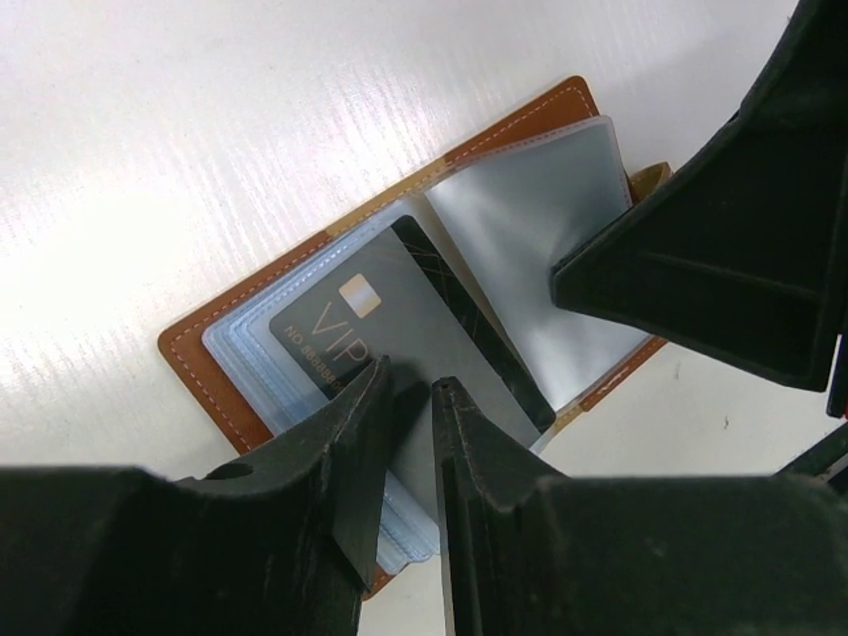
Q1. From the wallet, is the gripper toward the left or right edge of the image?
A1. left

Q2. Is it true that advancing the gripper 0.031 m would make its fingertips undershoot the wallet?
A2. yes

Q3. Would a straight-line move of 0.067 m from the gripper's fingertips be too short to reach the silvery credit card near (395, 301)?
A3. no

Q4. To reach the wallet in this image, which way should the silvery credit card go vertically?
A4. up

